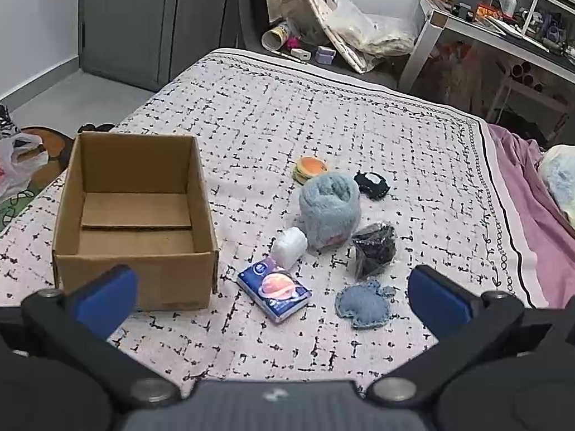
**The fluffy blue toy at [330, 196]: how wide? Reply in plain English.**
The span of the fluffy blue toy at [330, 196] from edge to edge is 2.9 inches.

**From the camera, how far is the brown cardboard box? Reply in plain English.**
The depth of the brown cardboard box is 21.1 inches.

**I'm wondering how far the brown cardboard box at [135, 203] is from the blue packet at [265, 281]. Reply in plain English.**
The blue packet at [265, 281] and the brown cardboard box at [135, 203] sit about 8.3 inches from each other.

